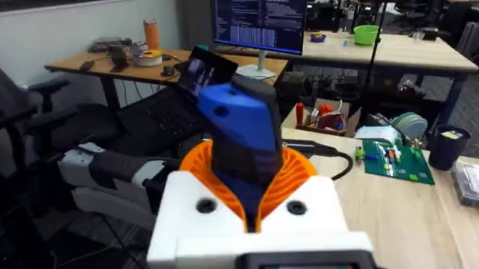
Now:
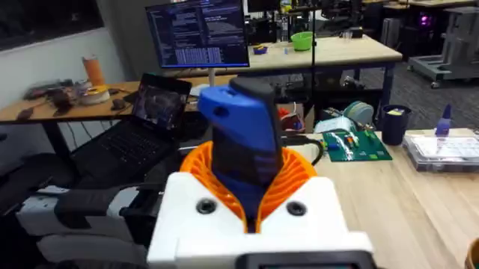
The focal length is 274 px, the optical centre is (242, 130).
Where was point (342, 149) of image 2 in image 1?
[380, 161]
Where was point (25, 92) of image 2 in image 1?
[90, 45]
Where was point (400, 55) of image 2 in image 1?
[475, 67]
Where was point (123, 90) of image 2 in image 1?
[175, 58]
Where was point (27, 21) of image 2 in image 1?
out of view
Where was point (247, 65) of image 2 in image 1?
[299, 52]
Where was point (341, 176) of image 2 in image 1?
[372, 191]
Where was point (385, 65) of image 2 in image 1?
[454, 75]
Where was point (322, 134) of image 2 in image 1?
[362, 140]
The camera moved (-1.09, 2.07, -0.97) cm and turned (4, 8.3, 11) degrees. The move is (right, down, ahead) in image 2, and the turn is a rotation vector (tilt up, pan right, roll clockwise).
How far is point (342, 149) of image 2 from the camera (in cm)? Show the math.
In image 1: (380, 161)
Lens distortion: small
Without the rotation = (380, 161) rotated by (-4, -8.3, -11) degrees = (339, 156)
Parallax in y = 156 - 149 = 7 px, too small to triangulate
Depth by eye ~ 80.5 cm
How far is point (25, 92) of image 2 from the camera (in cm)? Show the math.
In image 1: (90, 45)
Lens distortion: small
Without the rotation = (90, 45) rotated by (-4, -8.3, -11) degrees = (23, 95)
Parallax in y = 95 - 92 = 3 px, too small to triangulate
Depth by eye ~ 220.3 cm
